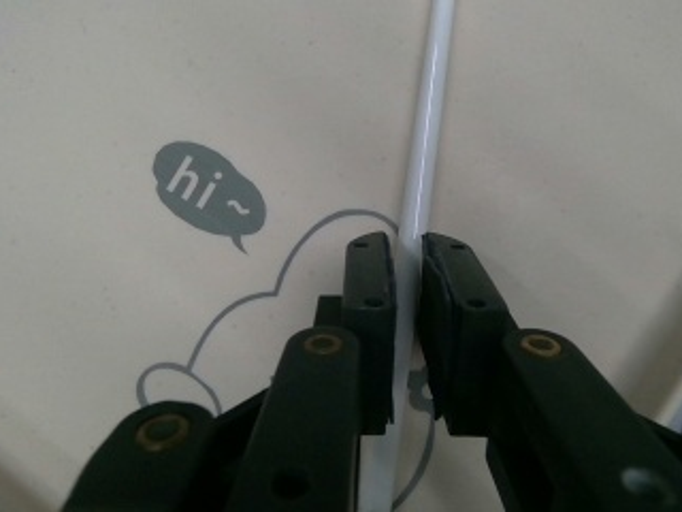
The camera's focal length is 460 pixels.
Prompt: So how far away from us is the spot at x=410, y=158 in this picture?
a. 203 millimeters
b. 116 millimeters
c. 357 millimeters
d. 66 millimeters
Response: b.

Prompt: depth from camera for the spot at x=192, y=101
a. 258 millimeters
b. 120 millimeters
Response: b.

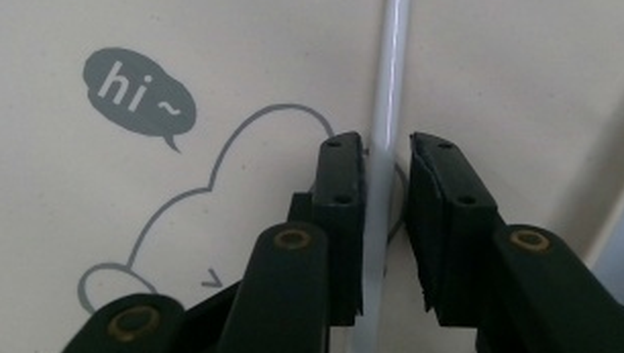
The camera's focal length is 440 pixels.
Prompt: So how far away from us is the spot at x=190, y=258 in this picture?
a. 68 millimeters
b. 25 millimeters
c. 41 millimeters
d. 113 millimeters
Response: d.

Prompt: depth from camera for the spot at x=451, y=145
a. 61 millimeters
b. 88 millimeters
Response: b.

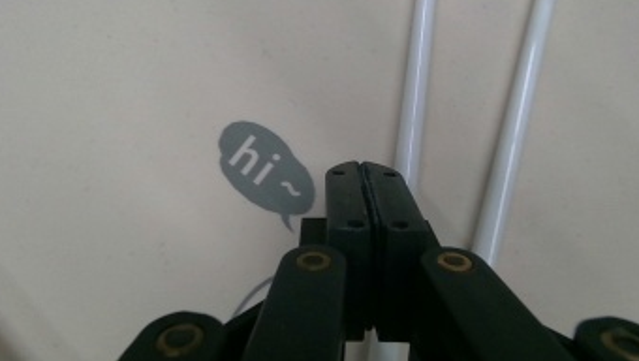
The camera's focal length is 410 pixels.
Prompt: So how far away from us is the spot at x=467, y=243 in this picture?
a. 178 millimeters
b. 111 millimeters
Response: b.

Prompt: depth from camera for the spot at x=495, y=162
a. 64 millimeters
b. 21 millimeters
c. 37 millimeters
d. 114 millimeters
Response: d.

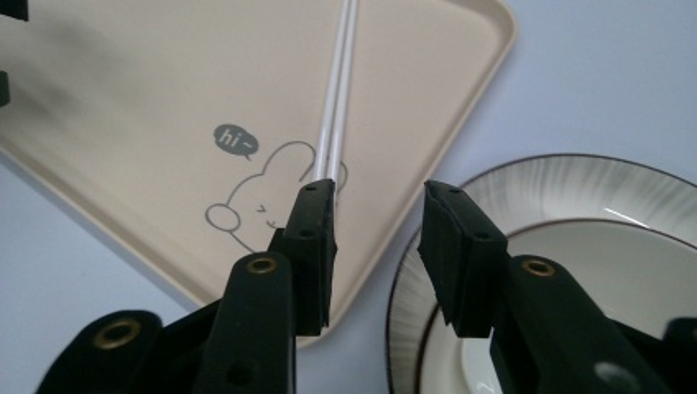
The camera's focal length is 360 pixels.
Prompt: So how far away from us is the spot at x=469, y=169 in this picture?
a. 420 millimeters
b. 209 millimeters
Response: b.

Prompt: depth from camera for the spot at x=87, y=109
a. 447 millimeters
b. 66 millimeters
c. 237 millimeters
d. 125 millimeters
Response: c.

